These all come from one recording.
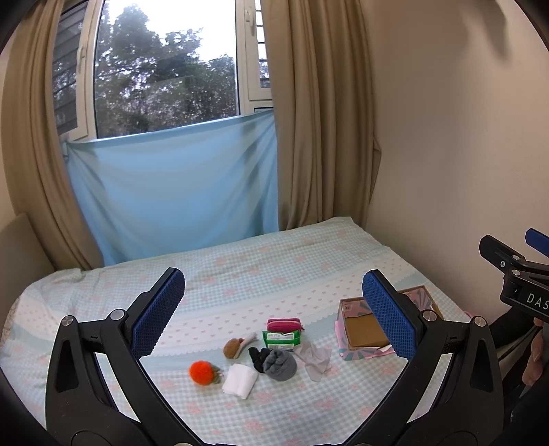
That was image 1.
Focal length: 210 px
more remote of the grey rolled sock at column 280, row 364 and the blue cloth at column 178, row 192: blue cloth
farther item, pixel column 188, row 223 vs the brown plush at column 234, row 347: pixel column 188, row 223
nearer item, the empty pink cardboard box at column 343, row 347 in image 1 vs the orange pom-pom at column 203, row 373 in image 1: orange pom-pom
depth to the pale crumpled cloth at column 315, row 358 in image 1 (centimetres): 52.2
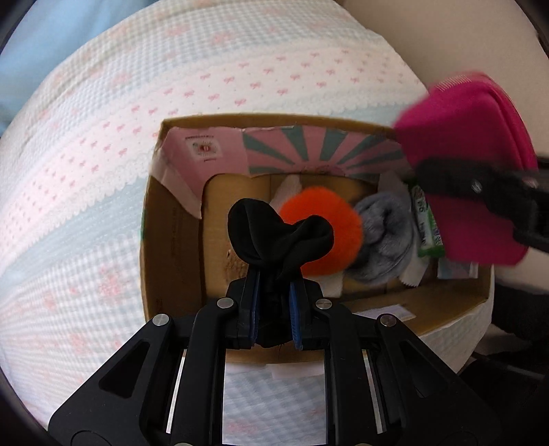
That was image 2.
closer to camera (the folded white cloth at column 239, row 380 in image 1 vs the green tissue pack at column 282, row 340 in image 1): folded white cloth
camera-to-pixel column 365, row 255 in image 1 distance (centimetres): 96.0
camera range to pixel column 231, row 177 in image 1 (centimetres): 113.3
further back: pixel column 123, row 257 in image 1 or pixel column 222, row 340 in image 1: pixel column 123, row 257 in image 1
